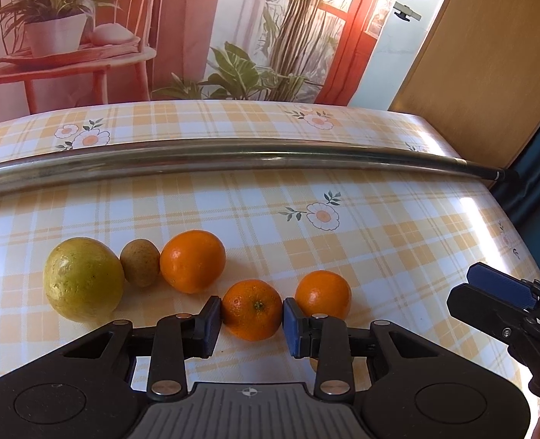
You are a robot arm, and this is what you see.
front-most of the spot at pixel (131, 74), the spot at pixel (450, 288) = spot at pixel (450, 288)
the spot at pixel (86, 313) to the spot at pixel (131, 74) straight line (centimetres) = 56.4
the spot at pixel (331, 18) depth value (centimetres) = 50.4
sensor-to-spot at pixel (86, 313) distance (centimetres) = 11.7
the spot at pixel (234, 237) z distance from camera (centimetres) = 20.1
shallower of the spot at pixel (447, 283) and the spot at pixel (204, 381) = spot at pixel (204, 381)
